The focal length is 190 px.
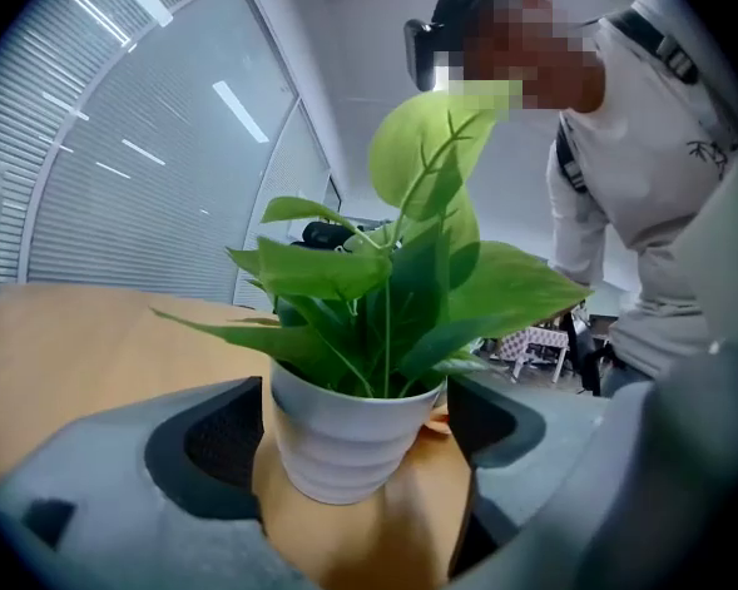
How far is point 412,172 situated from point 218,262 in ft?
3.911

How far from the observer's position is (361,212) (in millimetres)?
3250

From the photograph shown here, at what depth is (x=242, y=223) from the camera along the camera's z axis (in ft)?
3.294

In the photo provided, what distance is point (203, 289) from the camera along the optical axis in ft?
2.670

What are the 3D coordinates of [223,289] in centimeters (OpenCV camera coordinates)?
(-87.3, -2.3, 96.5)

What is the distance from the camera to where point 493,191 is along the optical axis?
2.448m

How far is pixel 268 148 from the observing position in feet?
3.320

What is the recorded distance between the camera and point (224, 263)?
3.078ft

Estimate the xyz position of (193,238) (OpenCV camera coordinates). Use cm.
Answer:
(-85.0, -26.7, 68.8)

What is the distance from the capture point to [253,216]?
3.567ft

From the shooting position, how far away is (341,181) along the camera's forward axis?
2.712 metres

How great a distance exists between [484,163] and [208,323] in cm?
359.1

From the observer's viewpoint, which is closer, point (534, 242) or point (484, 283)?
point (484, 283)

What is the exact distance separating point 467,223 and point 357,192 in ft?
11.950

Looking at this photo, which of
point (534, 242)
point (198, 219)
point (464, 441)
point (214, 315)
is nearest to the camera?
point (464, 441)

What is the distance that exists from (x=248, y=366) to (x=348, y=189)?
360.4cm

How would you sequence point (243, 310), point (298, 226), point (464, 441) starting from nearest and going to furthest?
point (464, 441), point (243, 310), point (298, 226)

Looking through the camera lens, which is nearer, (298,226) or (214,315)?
(214,315)

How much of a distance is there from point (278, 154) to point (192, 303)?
4.341 ft

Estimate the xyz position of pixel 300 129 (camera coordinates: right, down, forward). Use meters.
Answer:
(-0.607, -1.482, 1.289)

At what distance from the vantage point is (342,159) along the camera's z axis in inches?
99.56

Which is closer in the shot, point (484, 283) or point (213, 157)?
point (484, 283)

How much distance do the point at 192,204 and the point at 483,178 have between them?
3440 mm
